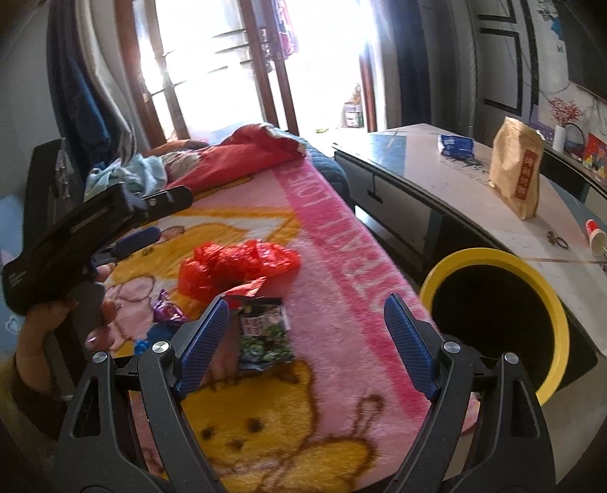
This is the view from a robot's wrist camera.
depth of the red plastic bag at [235, 266]

24.6 centimetres

Which has the larger depth value, the low table at [436, 178] or the purple foil wrapper at [167, 309]?

the low table

I want to know how far the blue packet at [457, 146] is from the camera.

74.4 centimetres

Depth estimate for the pink cartoon-print blanket at [330, 243], please.

30.4 centimetres

Is the spot at pixel [235, 140] out past 130 centimetres from the camera?

no

how far is it the red quilt at [235, 159] to the red plastic bag at [235, 266]

35.7 centimetres

Is the separation between the red quilt at [235, 159] and the camera under 20 centimetres?

no

I want to know how far the spot at pixel [138, 168] is from the camera.

52.3 centimetres

